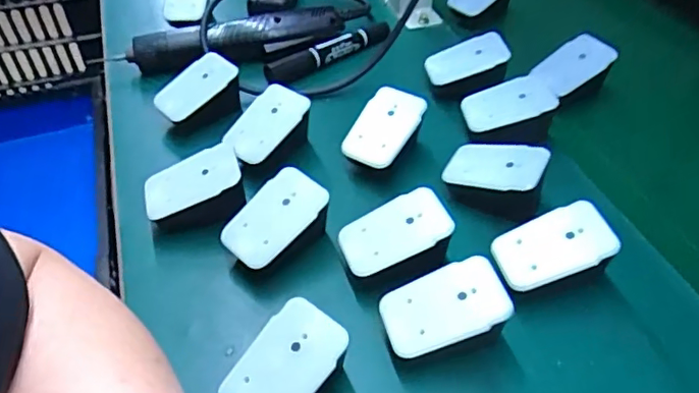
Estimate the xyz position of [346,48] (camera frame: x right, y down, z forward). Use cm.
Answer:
(-0.2, -14.2, 55.5)

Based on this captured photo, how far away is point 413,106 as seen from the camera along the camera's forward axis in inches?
17.34

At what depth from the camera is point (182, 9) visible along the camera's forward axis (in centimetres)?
57.2

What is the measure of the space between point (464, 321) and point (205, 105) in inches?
10.74

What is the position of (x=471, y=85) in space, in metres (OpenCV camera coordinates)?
(0.102, -0.094, 0.486)

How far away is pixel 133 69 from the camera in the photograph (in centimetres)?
54.4

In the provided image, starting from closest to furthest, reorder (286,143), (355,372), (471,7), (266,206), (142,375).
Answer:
(142,375)
(355,372)
(266,206)
(286,143)
(471,7)

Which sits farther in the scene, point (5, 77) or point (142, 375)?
point (5, 77)

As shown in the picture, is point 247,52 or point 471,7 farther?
point 471,7

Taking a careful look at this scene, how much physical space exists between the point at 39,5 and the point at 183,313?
0.66 meters

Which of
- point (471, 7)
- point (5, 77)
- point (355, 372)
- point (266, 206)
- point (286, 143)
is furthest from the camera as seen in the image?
point (5, 77)

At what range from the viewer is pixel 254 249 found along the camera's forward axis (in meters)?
0.36

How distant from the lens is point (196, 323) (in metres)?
0.36

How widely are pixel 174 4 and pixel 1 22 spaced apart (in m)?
0.41

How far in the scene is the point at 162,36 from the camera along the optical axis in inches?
20.99

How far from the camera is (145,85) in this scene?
53.8 cm

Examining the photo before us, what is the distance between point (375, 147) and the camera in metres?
0.43

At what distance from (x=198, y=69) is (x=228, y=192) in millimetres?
151

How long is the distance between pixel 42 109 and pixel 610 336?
2.846ft

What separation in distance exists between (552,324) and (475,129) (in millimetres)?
170

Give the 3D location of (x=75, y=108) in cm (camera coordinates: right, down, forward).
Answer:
(-42.9, -13.8, 90.9)

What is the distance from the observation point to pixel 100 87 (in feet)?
2.93
